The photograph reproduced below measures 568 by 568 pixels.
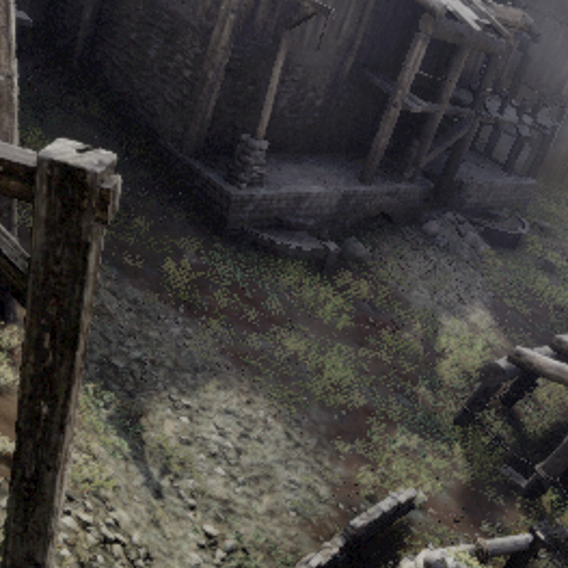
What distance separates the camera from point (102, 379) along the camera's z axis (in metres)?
12.5

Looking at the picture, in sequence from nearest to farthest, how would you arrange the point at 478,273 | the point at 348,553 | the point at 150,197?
the point at 348,553
the point at 150,197
the point at 478,273

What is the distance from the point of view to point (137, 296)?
14.8 metres

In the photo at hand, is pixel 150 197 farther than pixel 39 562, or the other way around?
pixel 150 197

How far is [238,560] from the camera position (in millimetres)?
10360

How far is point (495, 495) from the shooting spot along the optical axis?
46.3ft

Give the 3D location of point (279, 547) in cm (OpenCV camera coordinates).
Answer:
(-4, 430, 1091)

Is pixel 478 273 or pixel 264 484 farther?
pixel 478 273

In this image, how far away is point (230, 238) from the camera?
18096 millimetres

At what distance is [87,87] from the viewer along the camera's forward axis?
66.8ft

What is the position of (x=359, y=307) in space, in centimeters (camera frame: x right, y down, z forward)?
(207, 67, 1824)

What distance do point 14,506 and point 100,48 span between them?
18548 mm

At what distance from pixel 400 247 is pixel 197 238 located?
7.54 metres

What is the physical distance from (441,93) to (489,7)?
5.56 m

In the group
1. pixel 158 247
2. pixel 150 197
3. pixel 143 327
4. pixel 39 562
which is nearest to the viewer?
pixel 39 562

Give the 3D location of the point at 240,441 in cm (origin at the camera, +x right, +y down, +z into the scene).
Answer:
(-76, 296, 1273)

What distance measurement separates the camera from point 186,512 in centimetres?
1078

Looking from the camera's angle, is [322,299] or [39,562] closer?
[39,562]

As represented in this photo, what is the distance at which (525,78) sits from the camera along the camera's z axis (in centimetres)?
3158

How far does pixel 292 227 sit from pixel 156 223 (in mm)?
3745

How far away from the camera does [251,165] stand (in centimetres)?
1785

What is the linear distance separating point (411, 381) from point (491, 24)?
13.0m

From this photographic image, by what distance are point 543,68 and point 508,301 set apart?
13947mm
